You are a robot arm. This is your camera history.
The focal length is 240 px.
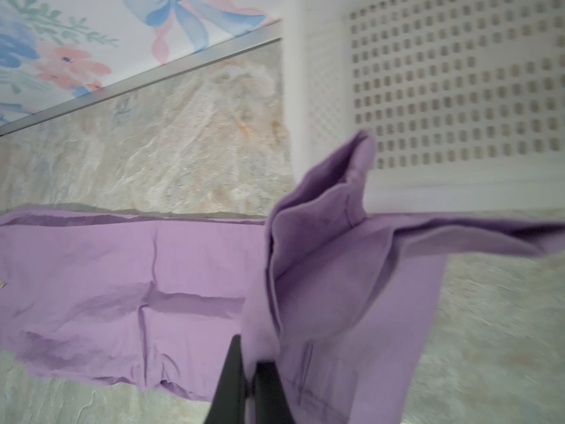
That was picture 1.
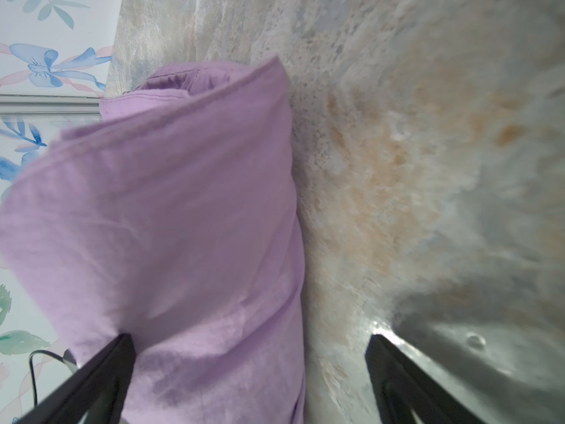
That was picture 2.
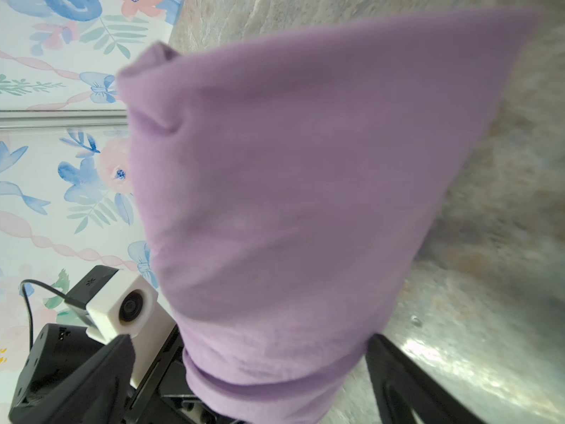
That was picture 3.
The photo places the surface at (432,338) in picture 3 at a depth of 11.9 cm.
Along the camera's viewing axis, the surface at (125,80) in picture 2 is 31.9 cm out.
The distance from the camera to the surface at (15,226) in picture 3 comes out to 46.7 cm.
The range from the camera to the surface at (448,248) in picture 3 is 10.8 cm.
